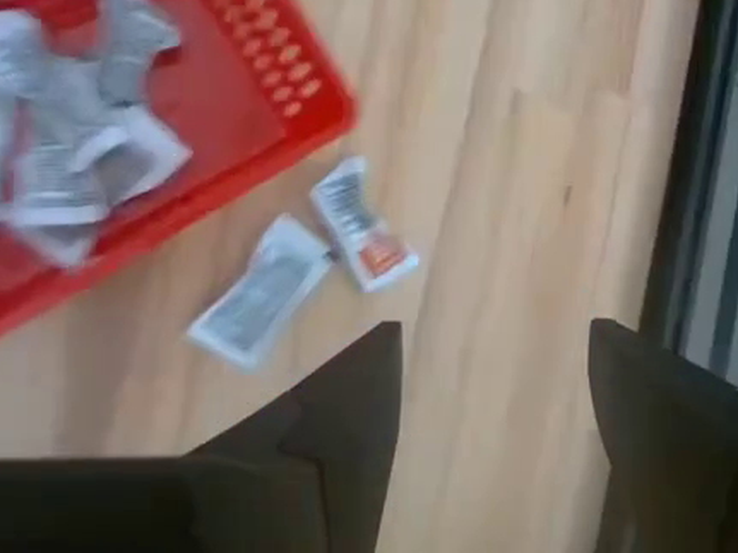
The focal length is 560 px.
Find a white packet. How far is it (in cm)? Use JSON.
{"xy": [237, 329], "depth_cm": 23.2}
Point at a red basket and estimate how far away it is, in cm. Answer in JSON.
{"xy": [249, 93], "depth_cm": 23.4}
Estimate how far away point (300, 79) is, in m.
0.21
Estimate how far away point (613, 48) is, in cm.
31.0
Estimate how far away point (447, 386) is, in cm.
27.1
